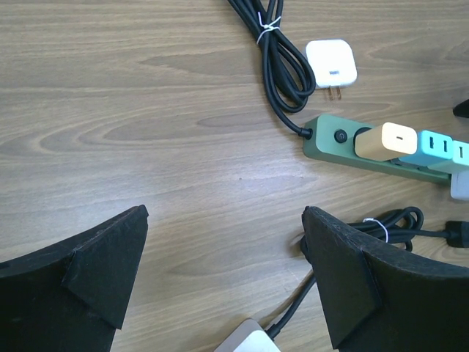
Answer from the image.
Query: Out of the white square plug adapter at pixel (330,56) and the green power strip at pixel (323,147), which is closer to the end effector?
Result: the green power strip
